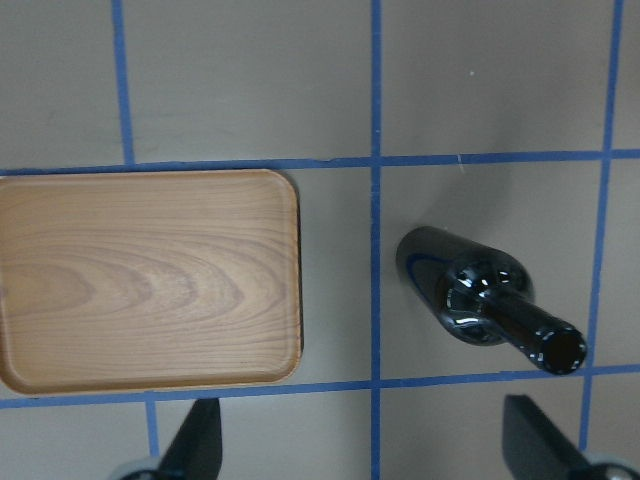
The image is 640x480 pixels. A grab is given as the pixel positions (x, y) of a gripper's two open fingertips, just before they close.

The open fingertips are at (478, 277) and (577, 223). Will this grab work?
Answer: No

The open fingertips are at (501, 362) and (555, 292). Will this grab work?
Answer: Yes

